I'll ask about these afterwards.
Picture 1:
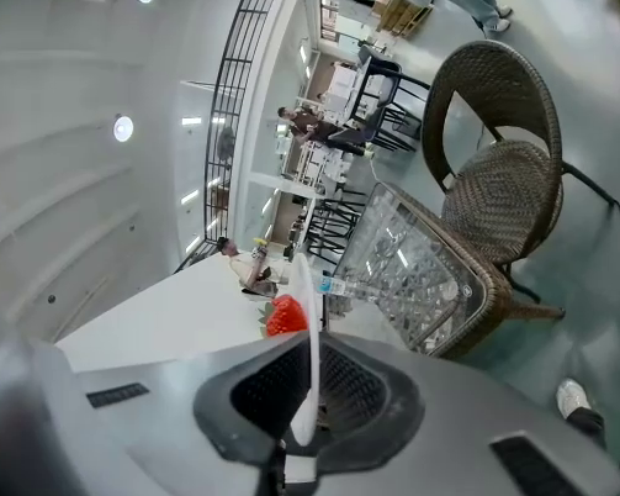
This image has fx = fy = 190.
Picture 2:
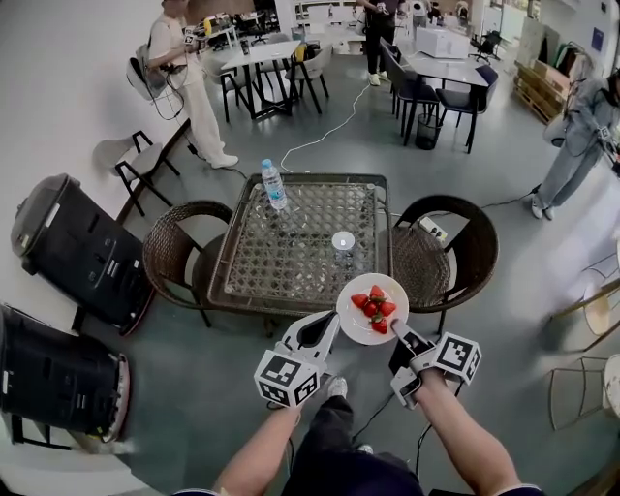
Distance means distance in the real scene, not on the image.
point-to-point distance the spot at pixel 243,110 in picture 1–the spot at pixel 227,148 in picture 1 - 4 feet
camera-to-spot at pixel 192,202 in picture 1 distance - 18 feet
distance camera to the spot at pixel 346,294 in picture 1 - 2 feet
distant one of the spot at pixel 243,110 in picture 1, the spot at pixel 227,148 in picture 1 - the spot at pixel 227,148 in picture 1
